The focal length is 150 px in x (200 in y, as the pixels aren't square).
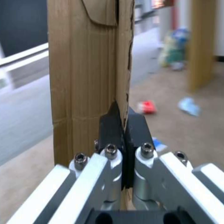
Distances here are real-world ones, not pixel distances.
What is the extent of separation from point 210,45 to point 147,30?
11.488 feet

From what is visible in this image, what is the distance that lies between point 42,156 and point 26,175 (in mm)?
146

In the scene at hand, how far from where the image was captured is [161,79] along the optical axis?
164.1 cm

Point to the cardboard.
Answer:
[89, 62]

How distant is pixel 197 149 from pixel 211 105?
0.407m

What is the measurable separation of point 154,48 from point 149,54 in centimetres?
32.0

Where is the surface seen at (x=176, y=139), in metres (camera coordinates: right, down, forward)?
(0.386, 0.125, 0.919)

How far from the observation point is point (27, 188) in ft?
2.892

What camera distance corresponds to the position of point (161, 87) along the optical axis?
1.492 metres

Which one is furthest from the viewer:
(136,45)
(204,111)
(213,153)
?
(136,45)

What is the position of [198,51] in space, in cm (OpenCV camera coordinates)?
(69.3, -36.3, 122.1)

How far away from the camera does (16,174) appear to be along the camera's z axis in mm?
1000

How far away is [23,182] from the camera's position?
0.925 m

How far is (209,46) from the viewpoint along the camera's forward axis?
1.292m

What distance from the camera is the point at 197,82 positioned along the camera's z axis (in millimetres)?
1310

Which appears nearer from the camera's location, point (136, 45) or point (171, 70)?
point (171, 70)

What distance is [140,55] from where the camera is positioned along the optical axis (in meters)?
2.564

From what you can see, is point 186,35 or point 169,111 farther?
point 186,35
